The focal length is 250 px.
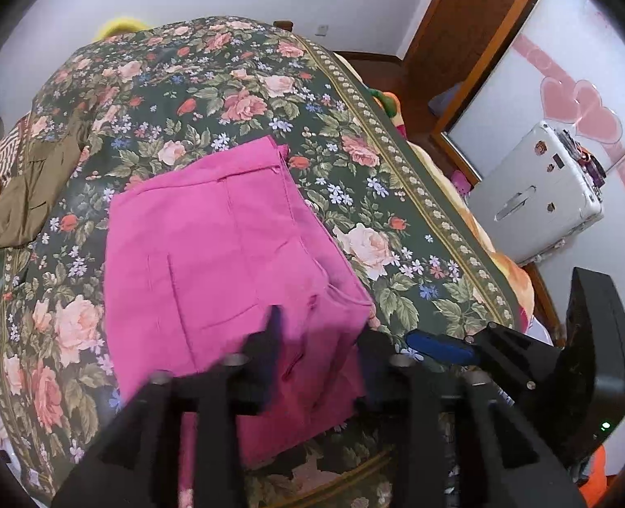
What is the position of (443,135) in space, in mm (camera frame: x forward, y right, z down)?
(1146, 721, -654)

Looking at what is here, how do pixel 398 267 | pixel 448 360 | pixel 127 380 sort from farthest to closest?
pixel 398 267 > pixel 448 360 > pixel 127 380

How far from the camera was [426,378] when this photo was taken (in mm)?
71

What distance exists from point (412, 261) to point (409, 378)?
0.179 m

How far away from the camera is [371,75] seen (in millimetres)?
1498

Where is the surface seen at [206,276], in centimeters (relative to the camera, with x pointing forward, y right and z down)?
(15.7, -7.1, 1.5)

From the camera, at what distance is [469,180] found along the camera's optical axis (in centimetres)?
110.2

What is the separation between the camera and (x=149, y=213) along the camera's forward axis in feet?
0.550

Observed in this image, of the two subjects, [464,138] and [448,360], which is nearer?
[448,360]

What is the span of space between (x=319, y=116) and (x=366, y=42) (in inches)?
76.82

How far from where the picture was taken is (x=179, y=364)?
0.407 feet

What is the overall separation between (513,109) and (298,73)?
3.561 feet

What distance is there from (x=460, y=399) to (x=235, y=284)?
14.2 cm

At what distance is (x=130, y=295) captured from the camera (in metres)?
0.135

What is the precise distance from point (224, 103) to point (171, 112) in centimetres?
7.2

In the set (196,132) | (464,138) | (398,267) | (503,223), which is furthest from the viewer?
(464,138)

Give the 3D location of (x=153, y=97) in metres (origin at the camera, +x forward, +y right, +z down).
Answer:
(0.241, -0.218, -0.211)

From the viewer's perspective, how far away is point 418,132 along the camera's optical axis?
1269mm

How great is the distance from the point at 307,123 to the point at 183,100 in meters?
0.170

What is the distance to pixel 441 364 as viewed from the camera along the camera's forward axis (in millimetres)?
161

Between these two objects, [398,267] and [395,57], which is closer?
[398,267]

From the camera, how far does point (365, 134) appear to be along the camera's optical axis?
31.3 cm

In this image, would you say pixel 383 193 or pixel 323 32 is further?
pixel 323 32
